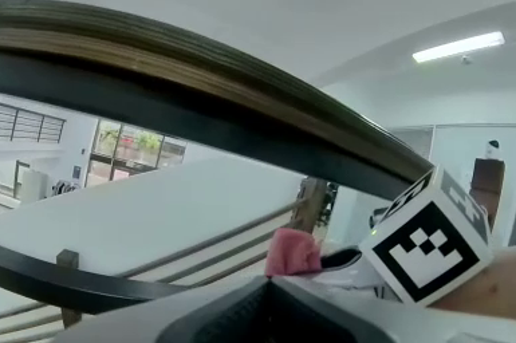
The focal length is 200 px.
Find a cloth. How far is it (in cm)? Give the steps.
Position in the image: (291, 253)
Edges: (267, 252), (319, 252)
Apparent size = 319 - 267 = 52 px
True size: about 5.8 cm
Depth = focal length * true size / apparent size = 200 * 5.8 / 52 = 22.3 cm
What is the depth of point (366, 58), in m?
1.385
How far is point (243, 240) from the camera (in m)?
1.628
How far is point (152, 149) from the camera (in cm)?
600.8
